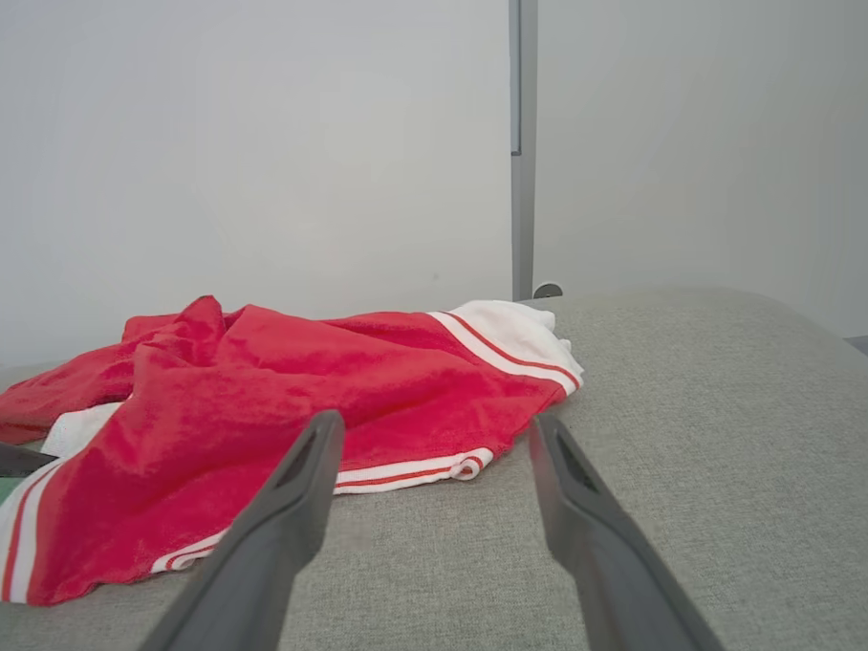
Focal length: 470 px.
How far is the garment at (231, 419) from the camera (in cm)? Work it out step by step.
True size ≈ 33.9 cm
Opposite edges: (18, 486), (554, 320)
Size in pixels = √((554 - 18)² + (486 - 320)²) = 561 px
Distance = focal length × true size / size in pixels = 470 × 33.9 / 561 = 28.4 cm
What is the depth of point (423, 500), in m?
0.25
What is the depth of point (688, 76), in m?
0.56
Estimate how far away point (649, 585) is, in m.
0.07
